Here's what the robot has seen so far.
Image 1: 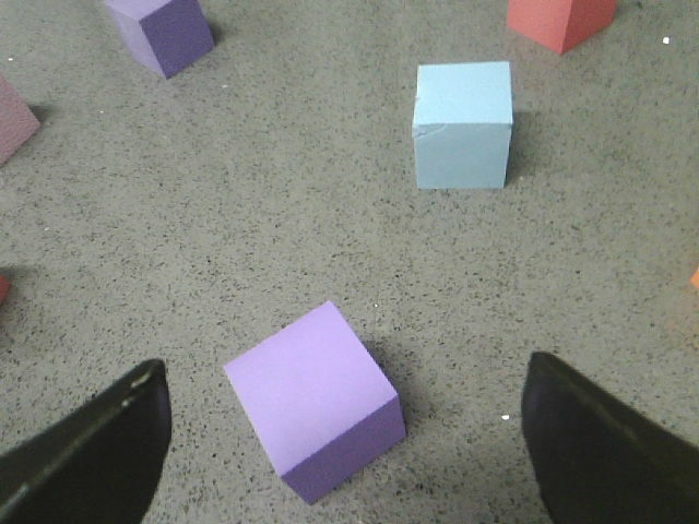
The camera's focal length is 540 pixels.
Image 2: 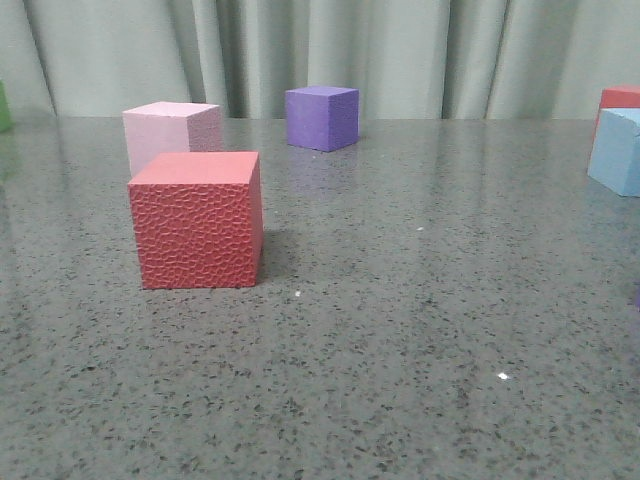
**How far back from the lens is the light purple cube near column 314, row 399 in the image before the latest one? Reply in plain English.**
The camera sees the light purple cube near column 314, row 399 in the image before the latest one at a depth of 242 millimeters.

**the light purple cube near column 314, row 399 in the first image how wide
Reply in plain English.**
Width-wise, the light purple cube near column 314, row 399 in the first image comes in at 61 millimeters.

